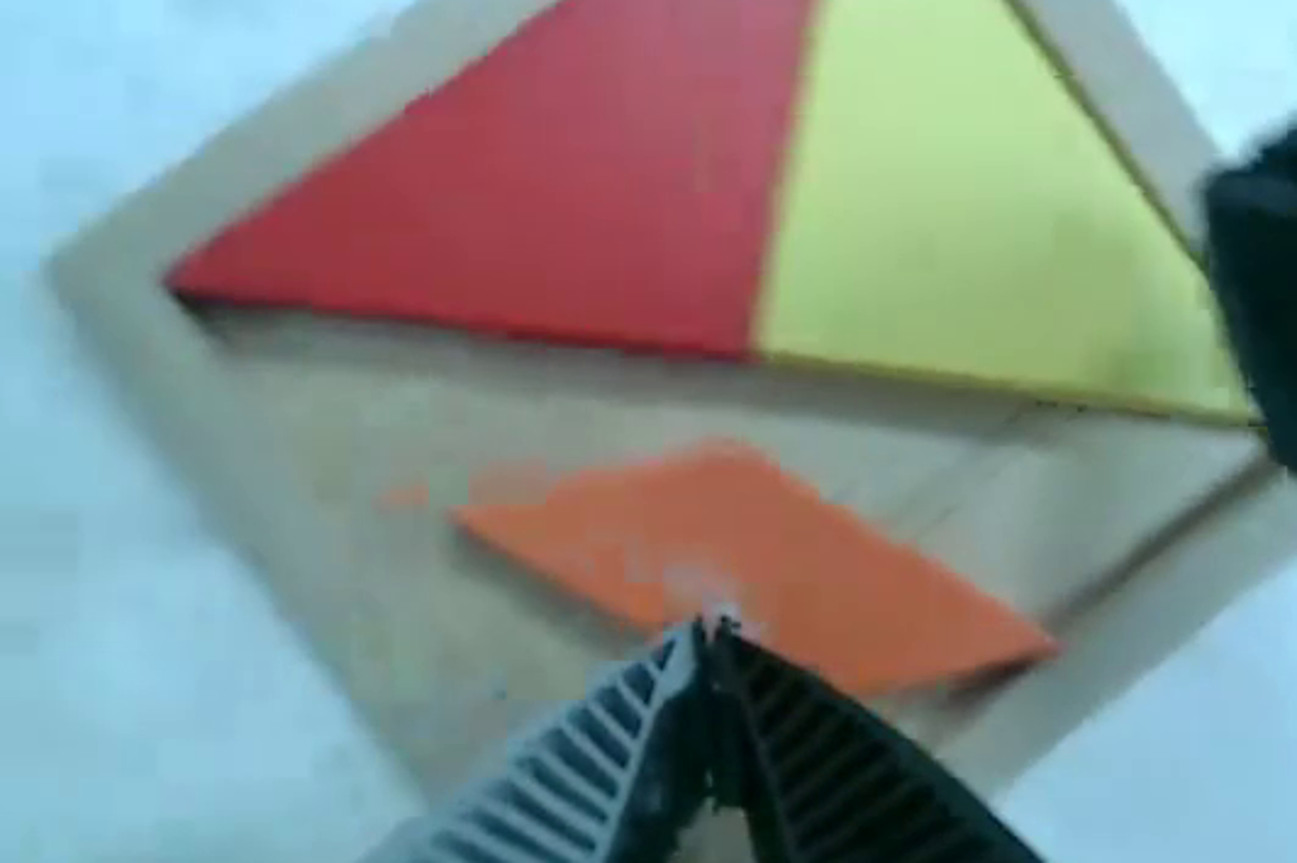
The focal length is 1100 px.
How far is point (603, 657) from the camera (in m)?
0.137
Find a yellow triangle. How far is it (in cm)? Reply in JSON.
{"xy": [976, 196], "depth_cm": 13.4}
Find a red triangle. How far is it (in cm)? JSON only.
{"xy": [559, 152], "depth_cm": 13.1}
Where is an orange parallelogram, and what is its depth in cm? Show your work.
Position in the image: (756, 561)
Endpoints: (536, 495), (1049, 641)
Apparent size = sqrt((1049 - 536)**2 + (641 - 495)**2) = 533 px
True size ~ 6.7 cm
Distance from the camera = focal length * true size / apparent size = 1100 * 6.7 / 533 = 13.8 cm
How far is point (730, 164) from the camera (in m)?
0.132
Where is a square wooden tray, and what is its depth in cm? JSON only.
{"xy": [196, 440], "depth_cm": 13.3}
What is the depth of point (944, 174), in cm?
13.4
